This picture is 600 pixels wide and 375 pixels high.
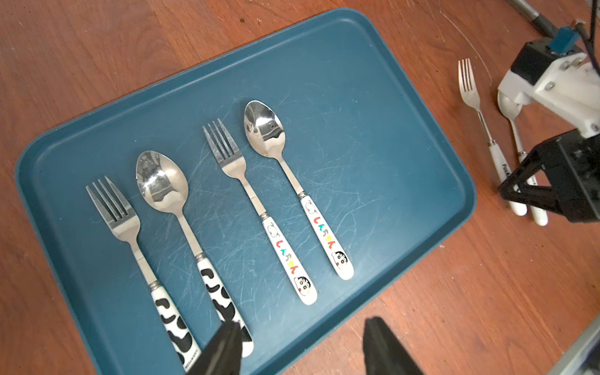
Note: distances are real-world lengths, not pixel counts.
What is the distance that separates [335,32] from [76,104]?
275 mm

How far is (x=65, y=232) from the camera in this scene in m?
0.235

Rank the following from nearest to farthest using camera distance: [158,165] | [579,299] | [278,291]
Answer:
[158,165] < [278,291] < [579,299]

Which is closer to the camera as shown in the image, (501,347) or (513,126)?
(501,347)

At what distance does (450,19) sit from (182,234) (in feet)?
1.319

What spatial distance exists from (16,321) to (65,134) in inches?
5.73

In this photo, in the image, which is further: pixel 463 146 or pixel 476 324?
pixel 463 146

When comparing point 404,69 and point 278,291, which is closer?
point 278,291

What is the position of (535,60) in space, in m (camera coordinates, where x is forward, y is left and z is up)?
(0.243, -0.225, 0.113)

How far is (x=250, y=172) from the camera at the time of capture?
26.3cm

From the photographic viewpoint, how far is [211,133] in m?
0.263

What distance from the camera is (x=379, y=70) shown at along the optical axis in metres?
0.304

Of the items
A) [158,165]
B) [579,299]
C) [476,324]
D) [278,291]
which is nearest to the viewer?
[158,165]

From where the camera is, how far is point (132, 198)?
0.245m

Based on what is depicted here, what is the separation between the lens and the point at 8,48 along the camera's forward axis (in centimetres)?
25.5

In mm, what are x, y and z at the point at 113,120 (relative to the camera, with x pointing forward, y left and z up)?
(254, 175, 60)

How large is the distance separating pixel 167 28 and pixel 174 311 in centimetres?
26.0

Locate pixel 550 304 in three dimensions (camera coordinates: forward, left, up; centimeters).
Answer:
(29.2, -27.3, -11.8)

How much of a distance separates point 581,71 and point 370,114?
0.186m

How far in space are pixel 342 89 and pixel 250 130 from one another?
0.378 ft

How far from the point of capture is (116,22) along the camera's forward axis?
0.273 m

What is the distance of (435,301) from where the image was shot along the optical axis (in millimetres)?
274

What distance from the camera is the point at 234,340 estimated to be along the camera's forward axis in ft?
0.266
